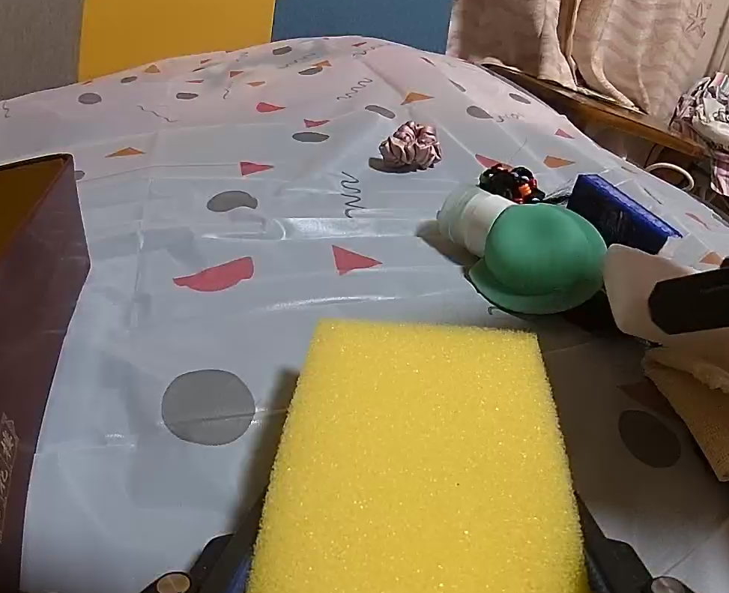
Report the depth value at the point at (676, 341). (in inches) Approx. 6.0 in
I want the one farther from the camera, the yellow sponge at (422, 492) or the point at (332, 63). The point at (332, 63)
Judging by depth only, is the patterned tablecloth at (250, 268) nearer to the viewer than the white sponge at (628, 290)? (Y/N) N
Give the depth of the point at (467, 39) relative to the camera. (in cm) Approx. 109.1 cm
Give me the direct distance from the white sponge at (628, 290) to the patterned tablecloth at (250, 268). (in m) Approx. 0.164 m
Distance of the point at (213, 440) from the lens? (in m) Approx. 0.130 m
